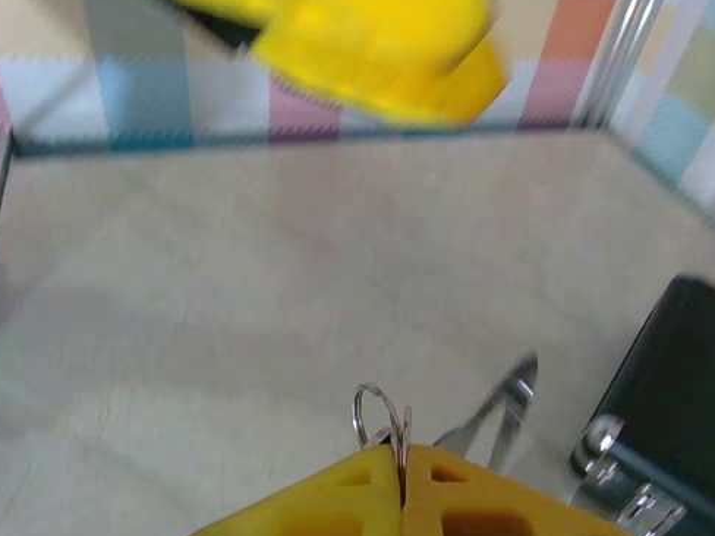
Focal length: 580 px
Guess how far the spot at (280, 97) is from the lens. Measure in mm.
Looks like 670 mm.
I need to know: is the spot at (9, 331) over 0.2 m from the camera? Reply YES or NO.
YES
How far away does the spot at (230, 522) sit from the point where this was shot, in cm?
Looks like 7.0 cm.
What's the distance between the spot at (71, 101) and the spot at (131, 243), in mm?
Roughly 209 mm.
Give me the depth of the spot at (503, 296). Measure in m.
0.503 m or so.
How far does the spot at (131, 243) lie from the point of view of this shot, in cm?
It's roughly 50.2 cm from the lens.
